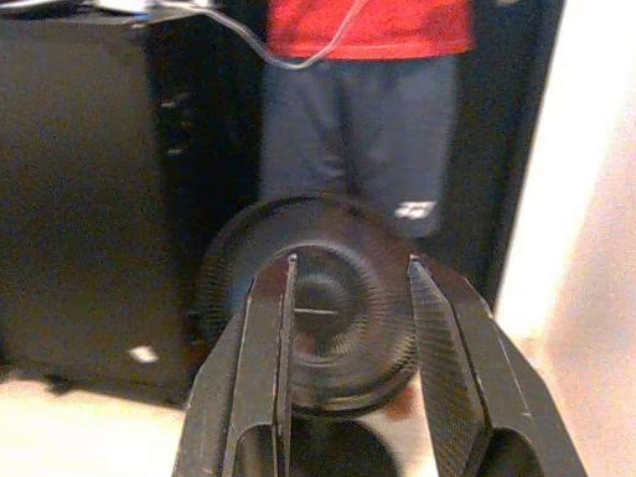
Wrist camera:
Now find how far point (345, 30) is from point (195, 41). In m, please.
0.262 m
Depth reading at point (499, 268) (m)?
1.227 m
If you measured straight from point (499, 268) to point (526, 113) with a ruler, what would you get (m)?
0.379 m
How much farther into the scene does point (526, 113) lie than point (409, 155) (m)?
0.170 m
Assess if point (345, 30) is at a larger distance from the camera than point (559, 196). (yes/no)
No
